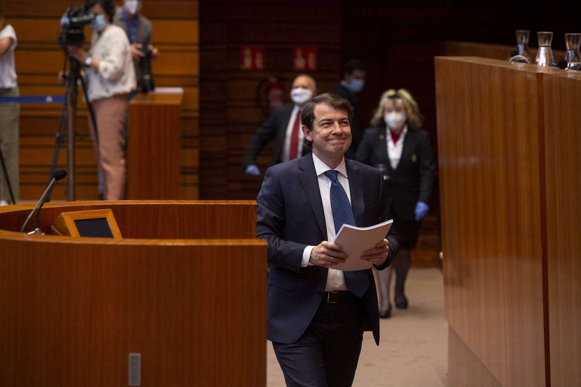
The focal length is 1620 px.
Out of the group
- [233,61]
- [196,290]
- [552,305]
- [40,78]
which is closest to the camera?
[196,290]

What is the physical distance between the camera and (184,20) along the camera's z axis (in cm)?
1603

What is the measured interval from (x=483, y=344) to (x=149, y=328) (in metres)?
3.40

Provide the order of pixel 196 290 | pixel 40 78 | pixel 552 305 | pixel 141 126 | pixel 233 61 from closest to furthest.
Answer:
pixel 196 290 < pixel 552 305 < pixel 141 126 < pixel 40 78 < pixel 233 61

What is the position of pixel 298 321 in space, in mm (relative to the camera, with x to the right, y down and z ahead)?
(27, 434, 5500)

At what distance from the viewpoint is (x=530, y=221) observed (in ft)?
19.5

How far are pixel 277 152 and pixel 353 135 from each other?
93 centimetres

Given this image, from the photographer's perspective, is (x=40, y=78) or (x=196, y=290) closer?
(x=196, y=290)

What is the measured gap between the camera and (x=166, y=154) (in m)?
12.4

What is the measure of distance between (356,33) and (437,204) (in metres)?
2.41

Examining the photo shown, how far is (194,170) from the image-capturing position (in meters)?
16.2

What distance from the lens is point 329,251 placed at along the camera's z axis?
16.8ft

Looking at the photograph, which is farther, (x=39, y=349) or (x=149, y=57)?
(x=149, y=57)

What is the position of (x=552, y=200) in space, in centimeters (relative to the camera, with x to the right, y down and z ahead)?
(88, 2, 541)

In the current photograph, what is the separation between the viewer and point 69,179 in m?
11.9

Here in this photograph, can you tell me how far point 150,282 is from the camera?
4.15 m

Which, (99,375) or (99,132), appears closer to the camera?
(99,375)

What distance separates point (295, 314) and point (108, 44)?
7082 millimetres

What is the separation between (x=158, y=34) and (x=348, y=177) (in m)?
10.4

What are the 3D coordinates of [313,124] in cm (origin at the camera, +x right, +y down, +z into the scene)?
(8, -24, 570)

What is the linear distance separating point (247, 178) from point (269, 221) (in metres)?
14.0

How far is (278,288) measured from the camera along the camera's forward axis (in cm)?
568

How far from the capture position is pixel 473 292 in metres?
7.68
